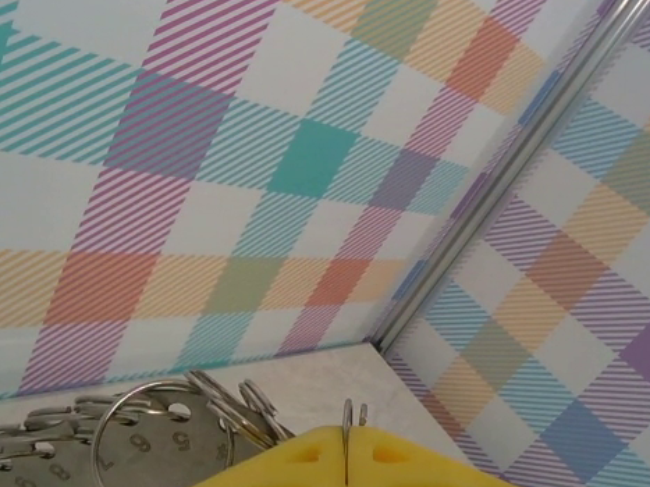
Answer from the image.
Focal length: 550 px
- Which object has the greater depth, the spot at (x=305, y=287) or the spot at (x=71, y=146)?
(a) the spot at (x=305, y=287)
(b) the spot at (x=71, y=146)
- a
- Quick sanity check: the spot at (x=505, y=444) more than 170 cm out from the camera?
(a) No
(b) Yes
- a
- How far from the camera would you say the spot at (x=100, y=326) is?
(a) 55.9 cm
(b) 109.9 cm
- a
- Camera-to-spot at (x=3, y=146) range?
(a) 26.6 cm
(b) 39.0 cm
- b
- Which is nearer to the camera, would you say: the spot at (x=515, y=305) or the spot at (x=311, y=41)?
(a) the spot at (x=515, y=305)
(b) the spot at (x=311, y=41)
- b
- If you stretched a string from the spot at (x=100, y=326) straight to the spot at (x=305, y=287), how long would it be?
(a) 47.9 cm
(b) 83.2 cm
(c) 144.6 cm
(d) 27.6 cm
- d
